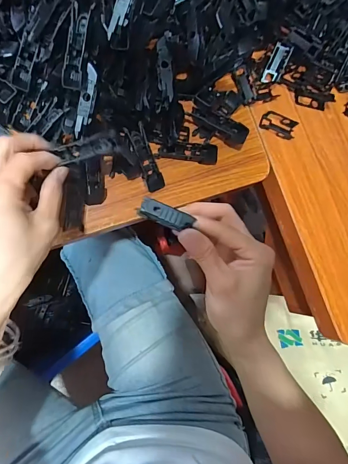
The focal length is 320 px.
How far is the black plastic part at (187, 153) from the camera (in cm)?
34.0
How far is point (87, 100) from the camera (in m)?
0.298
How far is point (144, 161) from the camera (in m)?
0.324
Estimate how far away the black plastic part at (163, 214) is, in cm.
25.4
